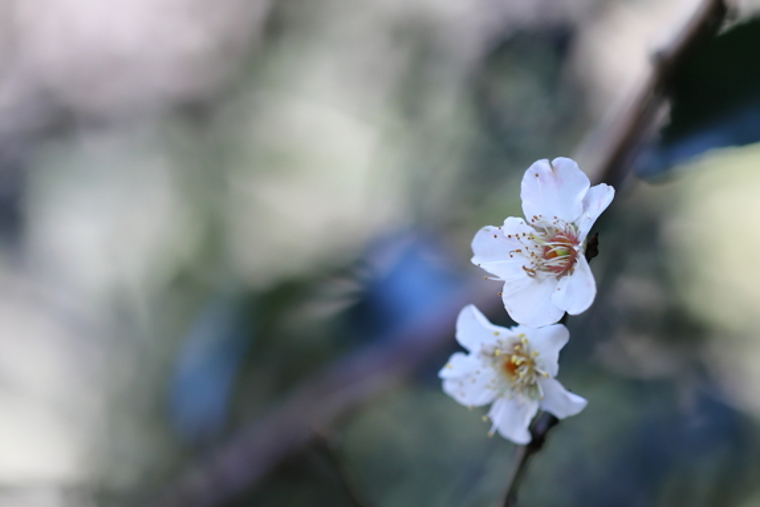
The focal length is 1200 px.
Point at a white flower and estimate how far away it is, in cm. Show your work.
Position in the image: (545, 244)
Opposite edges: (524, 324), (569, 158)
Apparent size = √((569 - 524)² + (324 - 158)²) = 172 px
Real size ≈ 2.5 cm
Depth = focal length × real size / apparent size = 1200 × 2.5 / 172 = 17.4 cm
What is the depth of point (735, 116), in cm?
18.6
